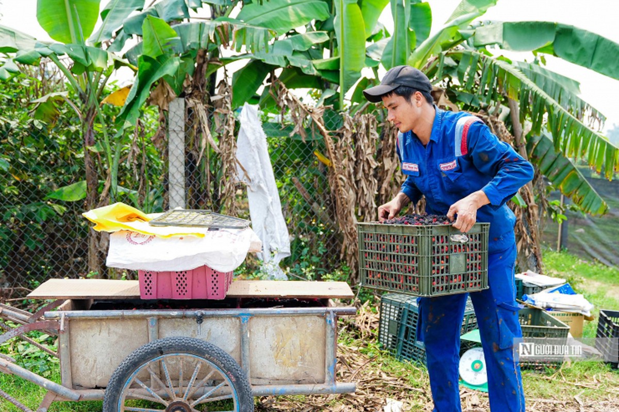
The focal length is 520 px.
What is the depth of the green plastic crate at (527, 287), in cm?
566.0
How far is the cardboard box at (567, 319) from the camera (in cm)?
524.6
